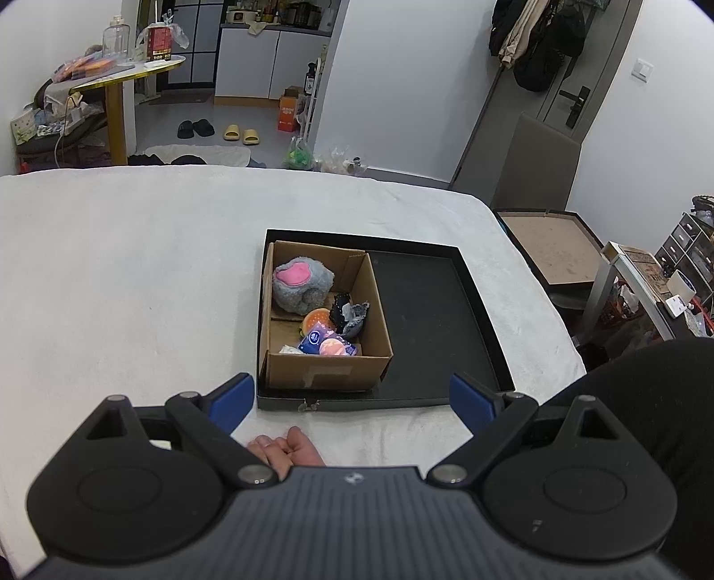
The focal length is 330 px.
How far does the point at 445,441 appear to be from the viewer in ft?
1.439

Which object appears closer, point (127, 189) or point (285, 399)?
point (285, 399)

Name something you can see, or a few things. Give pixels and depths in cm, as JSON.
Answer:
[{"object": "white blanket", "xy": [134, 268], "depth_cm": 50.8}, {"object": "cardboard box", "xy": [328, 377], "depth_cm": 40.3}, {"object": "black tray", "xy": [429, 312], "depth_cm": 59.5}]

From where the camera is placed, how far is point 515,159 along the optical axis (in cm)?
94.5

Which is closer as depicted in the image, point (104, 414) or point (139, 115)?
point (104, 414)

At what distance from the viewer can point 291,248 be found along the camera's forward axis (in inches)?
19.17

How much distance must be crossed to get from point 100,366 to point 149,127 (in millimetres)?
2286

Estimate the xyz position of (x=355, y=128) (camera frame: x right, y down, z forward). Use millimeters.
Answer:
(15, -913, 1640)

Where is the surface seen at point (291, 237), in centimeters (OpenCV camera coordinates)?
(-11.7, -11.4, 61.7)

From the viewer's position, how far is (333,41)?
4.314 ft

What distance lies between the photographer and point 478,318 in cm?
60.8

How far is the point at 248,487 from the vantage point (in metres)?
0.055

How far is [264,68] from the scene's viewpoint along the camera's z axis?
2168 mm

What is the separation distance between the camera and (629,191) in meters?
0.820

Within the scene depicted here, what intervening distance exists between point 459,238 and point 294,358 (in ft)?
1.942

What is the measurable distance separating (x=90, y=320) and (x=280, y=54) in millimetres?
2604

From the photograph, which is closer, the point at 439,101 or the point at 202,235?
the point at 202,235

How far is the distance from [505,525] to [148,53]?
1.370 metres
